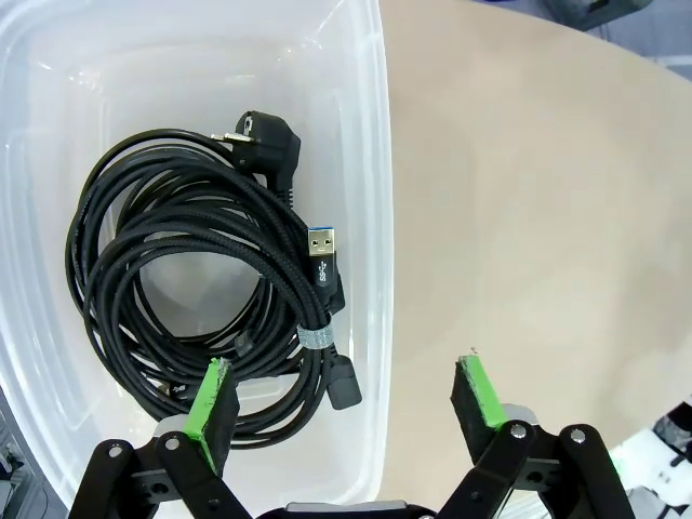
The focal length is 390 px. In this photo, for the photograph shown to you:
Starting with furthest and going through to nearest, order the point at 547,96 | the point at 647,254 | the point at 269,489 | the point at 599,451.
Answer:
the point at 647,254, the point at 269,489, the point at 547,96, the point at 599,451

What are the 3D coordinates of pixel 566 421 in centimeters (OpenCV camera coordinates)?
(29.2, 20.5, 43.3)

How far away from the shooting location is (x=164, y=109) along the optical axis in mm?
233

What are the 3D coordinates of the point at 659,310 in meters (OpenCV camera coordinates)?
(0.457, 0.066, 0.438)

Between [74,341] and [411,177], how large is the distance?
286mm

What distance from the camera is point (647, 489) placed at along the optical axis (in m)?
0.652

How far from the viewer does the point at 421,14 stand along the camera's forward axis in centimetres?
26.4

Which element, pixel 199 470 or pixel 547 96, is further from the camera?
pixel 547 96

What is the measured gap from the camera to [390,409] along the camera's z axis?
0.349 meters

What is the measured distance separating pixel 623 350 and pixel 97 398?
0.602 meters

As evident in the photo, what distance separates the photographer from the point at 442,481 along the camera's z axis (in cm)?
39.9

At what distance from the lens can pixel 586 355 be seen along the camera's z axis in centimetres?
40.8

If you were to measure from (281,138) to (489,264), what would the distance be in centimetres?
21.5

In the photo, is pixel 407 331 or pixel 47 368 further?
pixel 407 331

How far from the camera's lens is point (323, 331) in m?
0.203

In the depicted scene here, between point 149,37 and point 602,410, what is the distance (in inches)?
26.13

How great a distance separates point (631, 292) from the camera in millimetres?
406

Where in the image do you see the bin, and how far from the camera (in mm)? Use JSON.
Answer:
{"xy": [368, 195], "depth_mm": 181}
